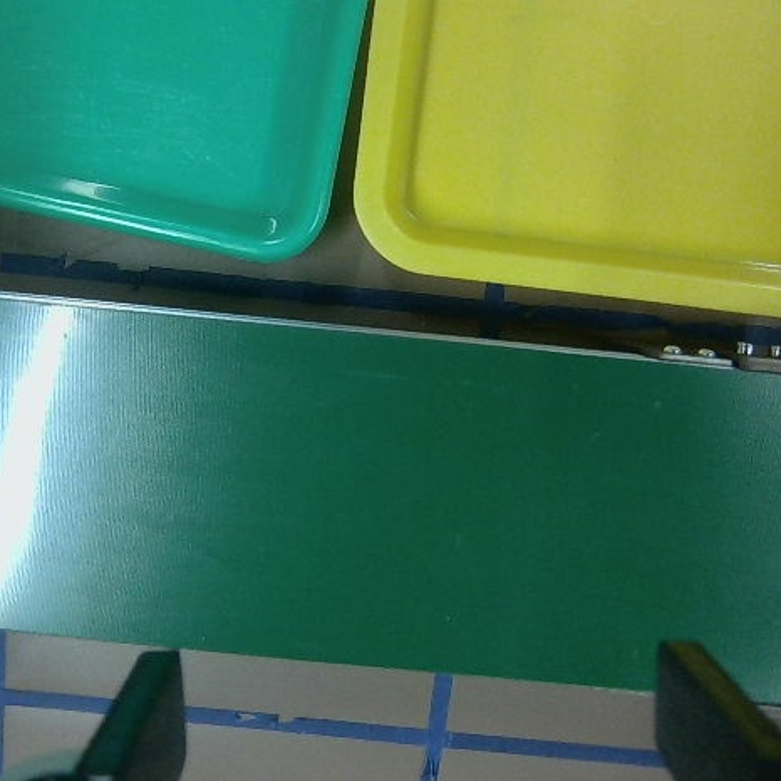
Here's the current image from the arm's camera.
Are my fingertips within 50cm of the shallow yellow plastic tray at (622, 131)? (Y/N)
Y.

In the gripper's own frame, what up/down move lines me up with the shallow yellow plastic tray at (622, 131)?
15.3cm up.

